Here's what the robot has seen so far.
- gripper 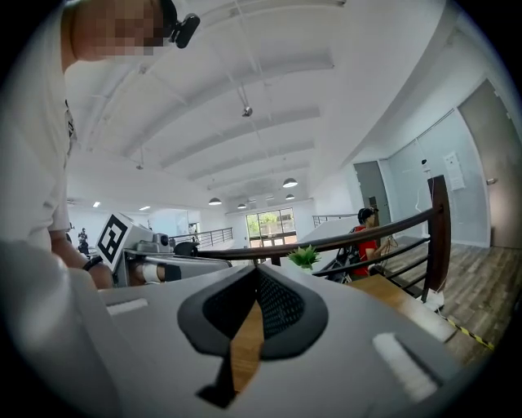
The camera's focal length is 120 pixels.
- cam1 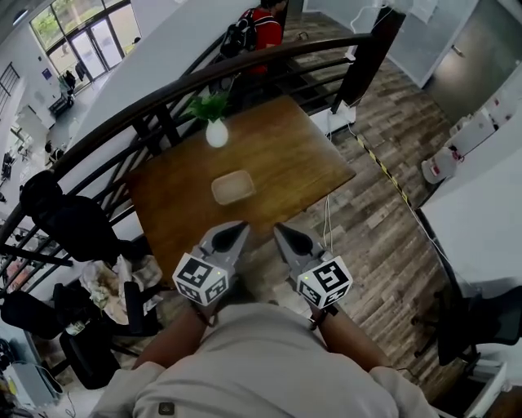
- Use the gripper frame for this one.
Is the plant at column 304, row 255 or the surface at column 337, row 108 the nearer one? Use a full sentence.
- When the plant at column 304, row 255 and the surface at column 337, row 108 are compared by distance to the camera, the closer is the plant at column 304, row 255.
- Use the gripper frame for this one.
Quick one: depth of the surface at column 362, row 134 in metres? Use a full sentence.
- Measured from the camera, the surface at column 362, row 134 is 1.49 m away.
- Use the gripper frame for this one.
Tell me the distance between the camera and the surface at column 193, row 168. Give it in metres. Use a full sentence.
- Measured from the camera, the surface at column 193, row 168 is 4.81 m away.
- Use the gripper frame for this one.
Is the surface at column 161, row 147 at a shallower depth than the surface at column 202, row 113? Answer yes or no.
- No.
